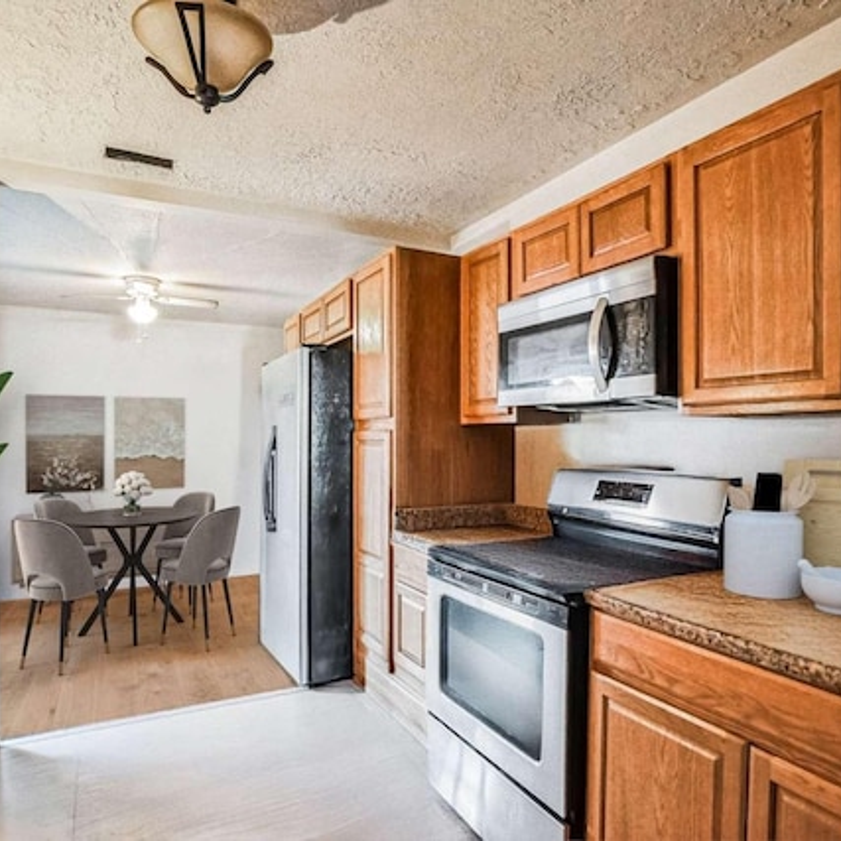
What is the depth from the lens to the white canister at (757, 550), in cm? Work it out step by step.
Edge pixels: (762, 511), (762, 599)
Actual size across the line of sight ~ 22.5 cm
Size in the image = 599 - 511 = 88 px
Focal length ~ 610 px
Depth = focal length * actual size / size in the image = 610 * 22.5 / 88 = 156.0 cm
